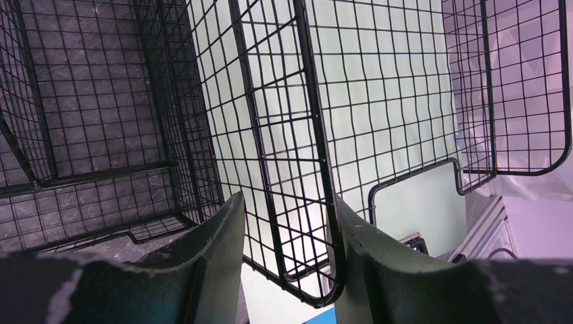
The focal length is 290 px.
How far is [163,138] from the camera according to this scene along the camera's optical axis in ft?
0.95

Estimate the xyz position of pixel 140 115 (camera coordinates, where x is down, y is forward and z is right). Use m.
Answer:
(-0.046, 0.279, -0.144)

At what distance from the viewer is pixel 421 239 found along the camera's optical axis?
1.643 ft

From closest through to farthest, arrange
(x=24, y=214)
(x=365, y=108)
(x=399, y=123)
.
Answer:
(x=24, y=214), (x=365, y=108), (x=399, y=123)

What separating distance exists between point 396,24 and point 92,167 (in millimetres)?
471

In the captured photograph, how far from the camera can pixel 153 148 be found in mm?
286

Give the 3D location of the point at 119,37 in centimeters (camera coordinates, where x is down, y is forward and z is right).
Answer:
(-11.6, 26.8, -15.9)

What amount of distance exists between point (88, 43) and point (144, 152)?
10.6 cm

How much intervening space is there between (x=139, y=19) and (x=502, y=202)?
2.702 feet

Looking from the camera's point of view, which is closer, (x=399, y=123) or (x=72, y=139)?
(x=72, y=139)

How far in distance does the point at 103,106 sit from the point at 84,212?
98 millimetres

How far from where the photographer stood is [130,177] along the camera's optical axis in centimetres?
27.7

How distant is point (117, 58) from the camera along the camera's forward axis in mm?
268

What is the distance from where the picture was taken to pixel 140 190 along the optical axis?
0.28m

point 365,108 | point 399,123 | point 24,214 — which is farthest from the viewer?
point 399,123

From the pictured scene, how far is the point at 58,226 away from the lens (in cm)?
24.9

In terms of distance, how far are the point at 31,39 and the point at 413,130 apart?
1.639ft

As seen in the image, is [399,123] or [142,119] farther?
[399,123]

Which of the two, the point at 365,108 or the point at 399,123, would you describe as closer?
the point at 365,108

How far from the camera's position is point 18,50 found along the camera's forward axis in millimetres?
232

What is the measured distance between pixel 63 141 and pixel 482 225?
2.525ft

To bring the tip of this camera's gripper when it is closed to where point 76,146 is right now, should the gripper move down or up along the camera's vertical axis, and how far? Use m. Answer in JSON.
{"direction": "up", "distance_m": 0.033}

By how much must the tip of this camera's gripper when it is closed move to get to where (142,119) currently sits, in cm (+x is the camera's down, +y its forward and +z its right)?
(-6.0, 13.1, -14.2)

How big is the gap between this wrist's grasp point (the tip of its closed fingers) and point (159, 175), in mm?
191

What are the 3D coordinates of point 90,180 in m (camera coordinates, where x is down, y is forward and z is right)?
(0.016, 0.256, -0.178)

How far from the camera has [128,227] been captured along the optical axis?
276 millimetres

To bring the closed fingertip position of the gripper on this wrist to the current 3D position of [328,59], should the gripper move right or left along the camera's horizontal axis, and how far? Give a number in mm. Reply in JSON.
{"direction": "right", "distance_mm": 54}
